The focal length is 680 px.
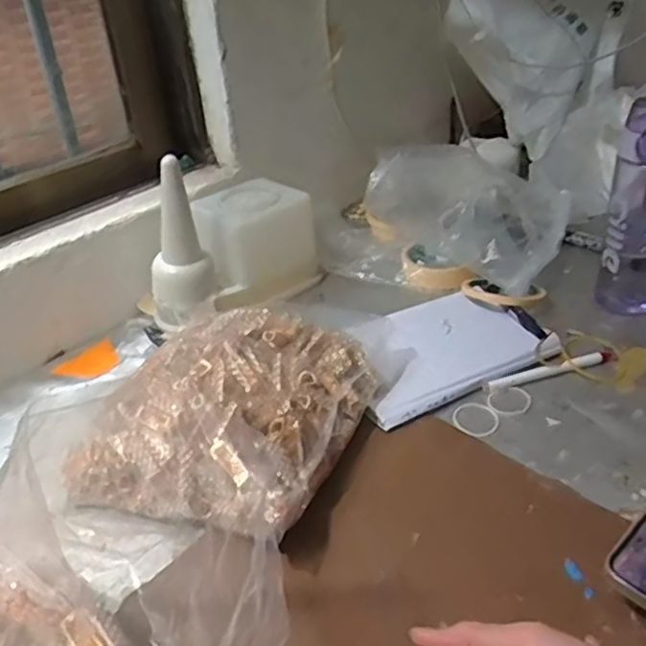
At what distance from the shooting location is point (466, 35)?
3.238 ft

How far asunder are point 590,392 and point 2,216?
722mm

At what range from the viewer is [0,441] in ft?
2.035

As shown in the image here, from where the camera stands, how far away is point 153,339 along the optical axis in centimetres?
75.2

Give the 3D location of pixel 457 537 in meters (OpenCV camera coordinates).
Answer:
(0.100, 0.159, 0.502)

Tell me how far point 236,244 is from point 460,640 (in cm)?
52.1

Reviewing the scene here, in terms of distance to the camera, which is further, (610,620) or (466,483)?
(466,483)

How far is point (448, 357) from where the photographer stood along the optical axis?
2.189ft

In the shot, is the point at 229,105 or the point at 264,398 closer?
the point at 264,398

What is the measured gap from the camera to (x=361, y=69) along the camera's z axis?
36.08 inches

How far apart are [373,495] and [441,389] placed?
0.450 feet

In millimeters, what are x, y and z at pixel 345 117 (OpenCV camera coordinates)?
(32, -293, 964)

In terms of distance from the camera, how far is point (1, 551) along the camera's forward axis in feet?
1.423

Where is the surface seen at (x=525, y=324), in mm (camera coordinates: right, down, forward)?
(210, 1, 702)

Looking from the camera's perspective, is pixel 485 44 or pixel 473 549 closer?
pixel 473 549

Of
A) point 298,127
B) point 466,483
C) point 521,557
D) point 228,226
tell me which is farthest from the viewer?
point 298,127

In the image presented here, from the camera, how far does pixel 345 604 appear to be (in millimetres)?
464

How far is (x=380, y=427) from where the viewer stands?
60.0 centimetres

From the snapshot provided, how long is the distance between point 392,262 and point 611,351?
0.277 meters

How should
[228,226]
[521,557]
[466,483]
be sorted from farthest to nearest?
1. [228,226]
2. [466,483]
3. [521,557]

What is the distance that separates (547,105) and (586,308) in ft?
1.254

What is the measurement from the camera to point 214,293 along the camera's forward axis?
0.760 m

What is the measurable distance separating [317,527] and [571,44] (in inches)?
33.11
